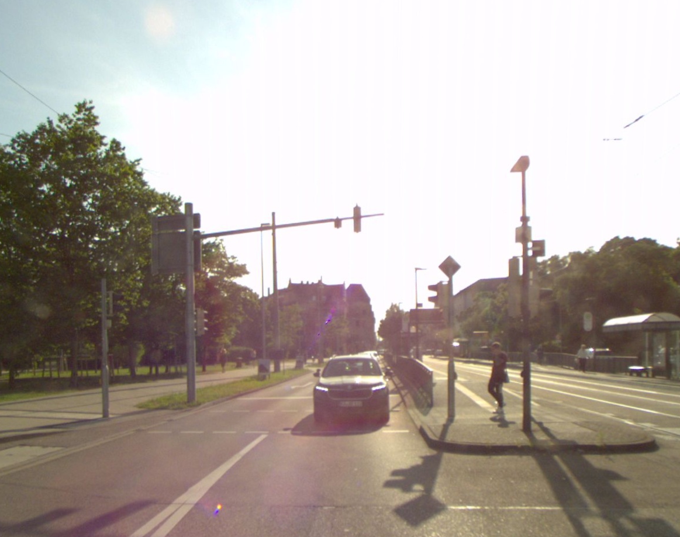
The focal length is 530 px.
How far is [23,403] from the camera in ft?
52.0

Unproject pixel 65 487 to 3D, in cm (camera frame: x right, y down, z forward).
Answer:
(-368, 288, 645)

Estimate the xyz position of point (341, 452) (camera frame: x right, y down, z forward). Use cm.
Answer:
(0, 309, 858)

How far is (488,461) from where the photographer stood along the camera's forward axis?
7517 millimetres

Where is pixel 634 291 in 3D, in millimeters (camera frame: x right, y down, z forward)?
(26460, 2444, 50888)

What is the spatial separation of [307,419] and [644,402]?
1004 centimetres

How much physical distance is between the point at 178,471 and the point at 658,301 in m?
53.6

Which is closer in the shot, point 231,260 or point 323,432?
point 323,432

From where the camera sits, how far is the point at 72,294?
20.3 m

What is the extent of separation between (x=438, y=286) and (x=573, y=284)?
161ft

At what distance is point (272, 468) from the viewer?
7.43 metres

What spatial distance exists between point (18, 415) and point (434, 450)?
11481 mm

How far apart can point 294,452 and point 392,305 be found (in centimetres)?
4647

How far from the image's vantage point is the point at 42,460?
8202 mm

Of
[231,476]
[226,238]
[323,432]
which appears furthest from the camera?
[226,238]

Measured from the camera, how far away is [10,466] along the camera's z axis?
25.1 feet

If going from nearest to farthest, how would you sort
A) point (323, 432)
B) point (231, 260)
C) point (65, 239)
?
point (323, 432), point (65, 239), point (231, 260)

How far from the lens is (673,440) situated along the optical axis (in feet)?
30.9

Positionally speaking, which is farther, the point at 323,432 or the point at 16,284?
the point at 16,284

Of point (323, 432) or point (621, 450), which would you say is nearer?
point (621, 450)

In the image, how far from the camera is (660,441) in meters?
9.19

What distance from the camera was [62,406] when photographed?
1525cm

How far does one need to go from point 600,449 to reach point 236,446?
5.98m
